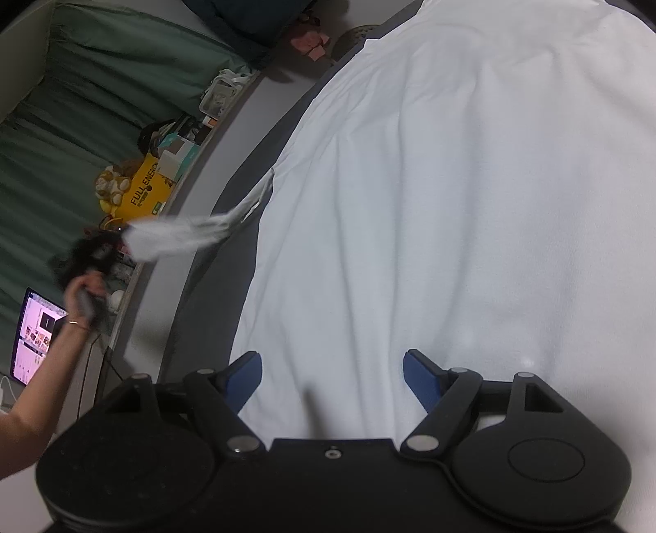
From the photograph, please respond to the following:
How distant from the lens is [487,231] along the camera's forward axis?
0.420ft

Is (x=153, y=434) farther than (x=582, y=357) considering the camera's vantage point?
No

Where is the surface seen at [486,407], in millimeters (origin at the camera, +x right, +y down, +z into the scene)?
(46, 36, 79)

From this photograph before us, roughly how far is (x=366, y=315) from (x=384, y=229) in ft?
0.187

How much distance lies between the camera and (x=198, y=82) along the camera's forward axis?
1090mm

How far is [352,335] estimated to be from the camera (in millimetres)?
173

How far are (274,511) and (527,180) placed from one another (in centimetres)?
15.4

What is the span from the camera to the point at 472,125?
15.7 centimetres

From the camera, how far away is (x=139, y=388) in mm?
71

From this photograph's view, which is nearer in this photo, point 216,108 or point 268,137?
point 268,137

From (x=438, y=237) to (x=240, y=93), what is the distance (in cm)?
123.4

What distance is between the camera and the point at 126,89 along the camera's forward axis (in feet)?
3.414

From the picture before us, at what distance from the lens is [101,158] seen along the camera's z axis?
1.081 metres

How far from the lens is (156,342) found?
0.670 m

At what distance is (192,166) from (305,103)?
46.4 centimetres

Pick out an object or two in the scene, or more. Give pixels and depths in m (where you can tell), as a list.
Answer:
- large white garment (472,197): 0.142 m
- laptop (35,334)
- dark grey bed (213,295)

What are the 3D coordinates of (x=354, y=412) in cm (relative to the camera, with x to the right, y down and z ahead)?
(1.0, 6.5, 15.0)

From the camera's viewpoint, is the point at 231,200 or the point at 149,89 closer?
the point at 231,200
